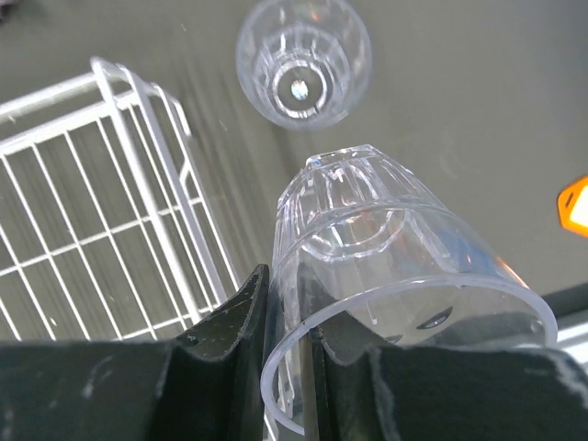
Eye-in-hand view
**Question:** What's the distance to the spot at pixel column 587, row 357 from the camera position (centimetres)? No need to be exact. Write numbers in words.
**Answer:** thirty-five centimetres

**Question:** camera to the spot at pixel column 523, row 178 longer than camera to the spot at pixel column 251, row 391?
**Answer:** yes

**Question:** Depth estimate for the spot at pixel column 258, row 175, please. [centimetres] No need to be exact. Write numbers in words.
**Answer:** thirty-two centimetres

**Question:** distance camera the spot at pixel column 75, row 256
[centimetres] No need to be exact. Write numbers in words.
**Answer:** thirty-three centimetres

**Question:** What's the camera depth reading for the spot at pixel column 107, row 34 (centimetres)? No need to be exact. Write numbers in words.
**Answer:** thirty centimetres

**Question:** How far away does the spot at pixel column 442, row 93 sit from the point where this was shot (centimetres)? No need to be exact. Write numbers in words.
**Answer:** thirty-one centimetres

